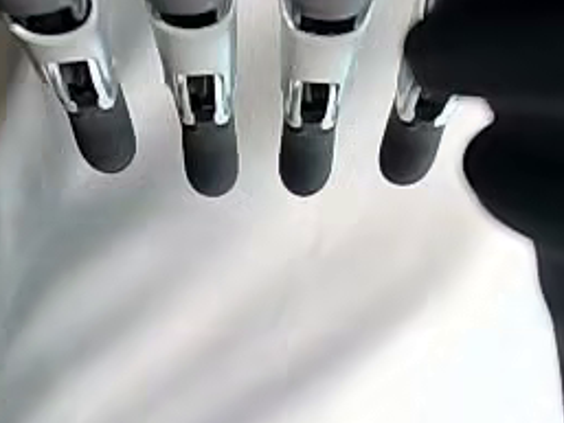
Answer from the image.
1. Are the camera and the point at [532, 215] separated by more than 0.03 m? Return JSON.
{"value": true}
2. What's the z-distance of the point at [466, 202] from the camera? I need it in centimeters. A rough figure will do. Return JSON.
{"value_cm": 28}
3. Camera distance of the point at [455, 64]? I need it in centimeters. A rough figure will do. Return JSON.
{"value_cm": 7}
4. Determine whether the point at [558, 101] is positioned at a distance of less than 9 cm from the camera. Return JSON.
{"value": true}
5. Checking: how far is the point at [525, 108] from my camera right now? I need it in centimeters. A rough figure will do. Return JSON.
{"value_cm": 7}
